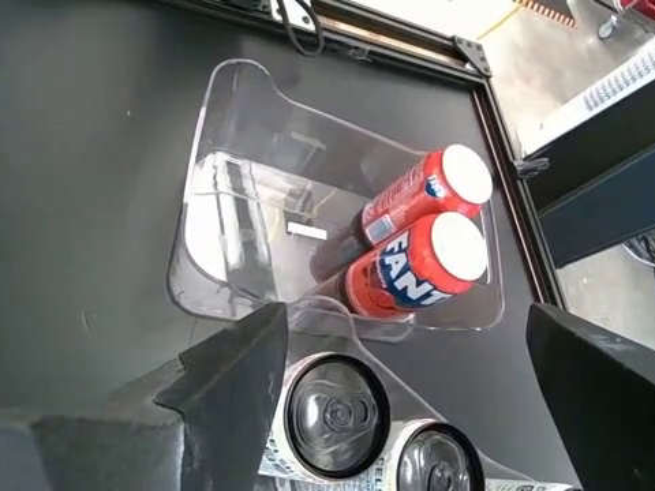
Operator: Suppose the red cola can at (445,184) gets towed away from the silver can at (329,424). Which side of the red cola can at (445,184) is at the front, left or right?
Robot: right
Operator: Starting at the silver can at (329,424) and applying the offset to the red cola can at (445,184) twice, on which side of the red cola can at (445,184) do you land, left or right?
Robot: right
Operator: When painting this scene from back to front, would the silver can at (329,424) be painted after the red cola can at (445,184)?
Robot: yes
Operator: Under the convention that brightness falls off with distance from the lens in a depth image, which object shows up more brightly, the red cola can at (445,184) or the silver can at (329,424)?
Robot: the silver can
